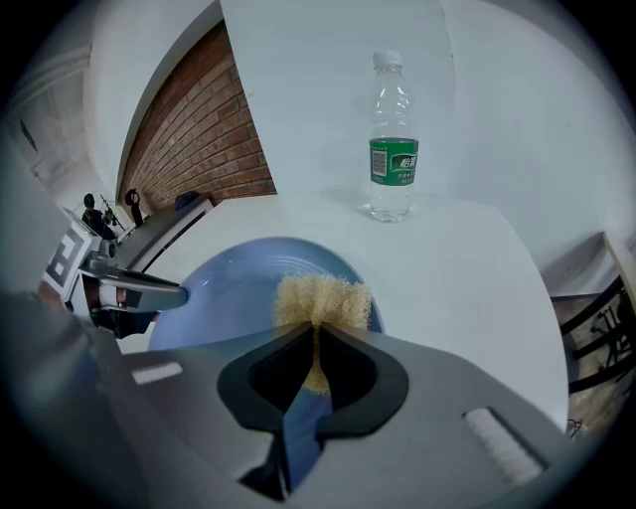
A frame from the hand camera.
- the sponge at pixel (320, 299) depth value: 12 cm
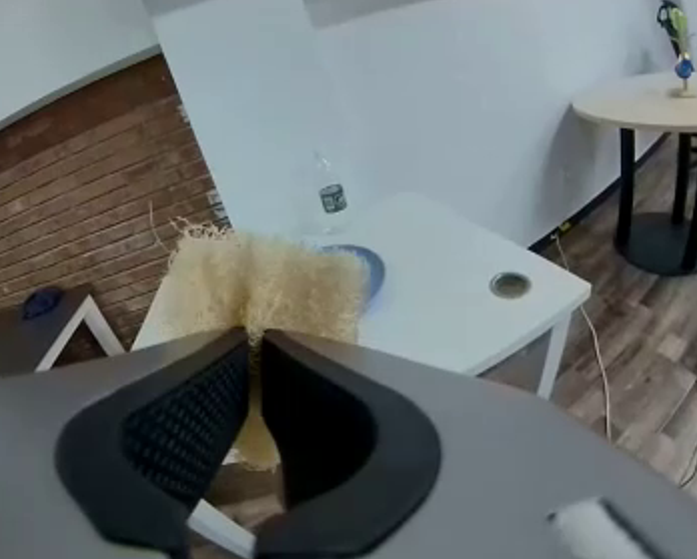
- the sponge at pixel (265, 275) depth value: 12 cm
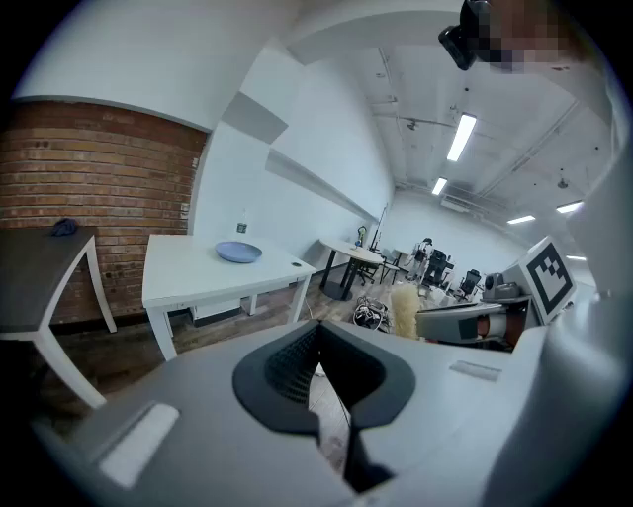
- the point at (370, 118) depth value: 193 cm
